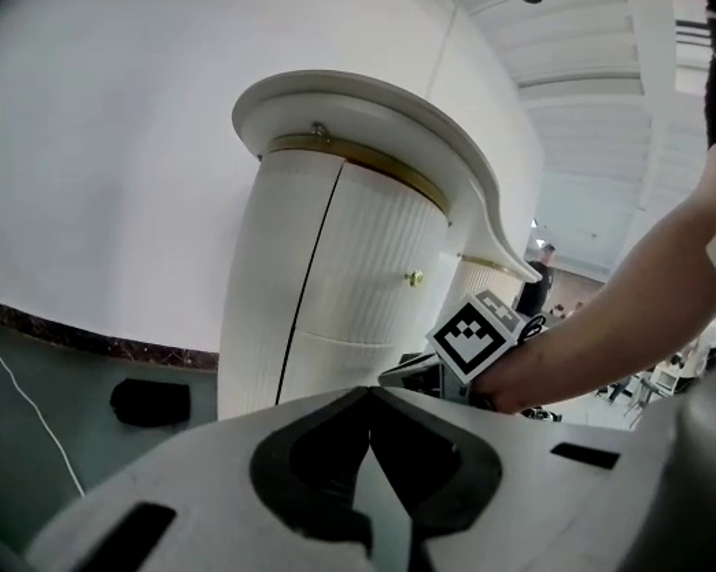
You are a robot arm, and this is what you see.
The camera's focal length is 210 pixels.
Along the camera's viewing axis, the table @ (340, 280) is 265mm out.
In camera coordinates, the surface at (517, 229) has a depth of 1707mm.
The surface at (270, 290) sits 276mm from the camera.
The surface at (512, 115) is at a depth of 1199mm.
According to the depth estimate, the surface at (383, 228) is 260mm from the camera.
